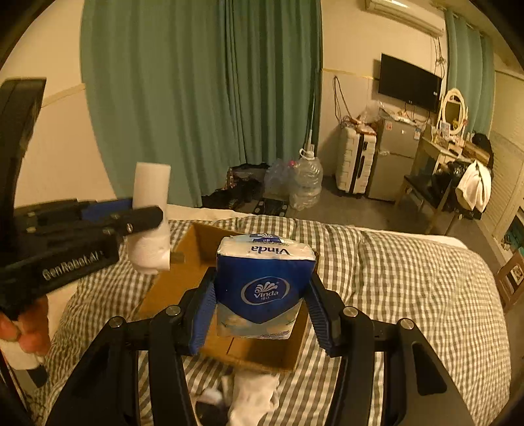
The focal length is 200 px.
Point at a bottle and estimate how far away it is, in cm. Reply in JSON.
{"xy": [306, 178], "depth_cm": 152.8}
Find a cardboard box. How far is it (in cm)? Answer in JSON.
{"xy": [193, 255], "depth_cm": 35.5}
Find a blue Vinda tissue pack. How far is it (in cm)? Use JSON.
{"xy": [264, 272], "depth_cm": 9.3}
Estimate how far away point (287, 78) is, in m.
1.632
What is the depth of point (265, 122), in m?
1.963
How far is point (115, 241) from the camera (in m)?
0.085
